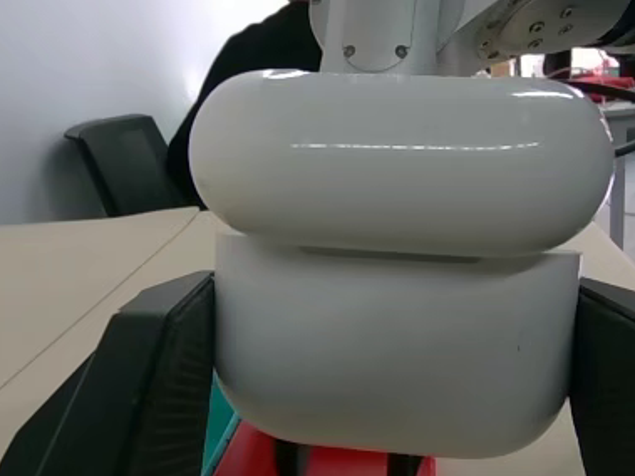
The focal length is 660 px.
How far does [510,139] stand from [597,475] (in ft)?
0.144

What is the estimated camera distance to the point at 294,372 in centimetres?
8.9

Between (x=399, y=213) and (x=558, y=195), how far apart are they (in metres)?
0.019

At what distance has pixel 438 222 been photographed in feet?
0.261

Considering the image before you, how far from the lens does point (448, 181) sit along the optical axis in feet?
0.256

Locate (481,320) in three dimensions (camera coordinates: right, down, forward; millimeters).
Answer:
(21, 11, 83)

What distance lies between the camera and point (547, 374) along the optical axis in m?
0.085

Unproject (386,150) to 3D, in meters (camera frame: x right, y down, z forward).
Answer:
(0.008, -0.010, 0.079)

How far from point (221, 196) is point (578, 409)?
5.6 centimetres

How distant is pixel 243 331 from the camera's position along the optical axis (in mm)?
91

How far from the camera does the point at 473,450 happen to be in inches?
3.44

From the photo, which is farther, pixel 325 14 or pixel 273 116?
pixel 325 14

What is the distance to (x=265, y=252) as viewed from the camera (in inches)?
3.56

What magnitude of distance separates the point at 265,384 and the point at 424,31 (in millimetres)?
175

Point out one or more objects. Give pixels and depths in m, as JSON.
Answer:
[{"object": "case", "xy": [396, 253], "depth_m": 0.087}]

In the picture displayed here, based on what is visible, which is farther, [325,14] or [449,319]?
[325,14]

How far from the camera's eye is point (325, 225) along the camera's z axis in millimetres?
83
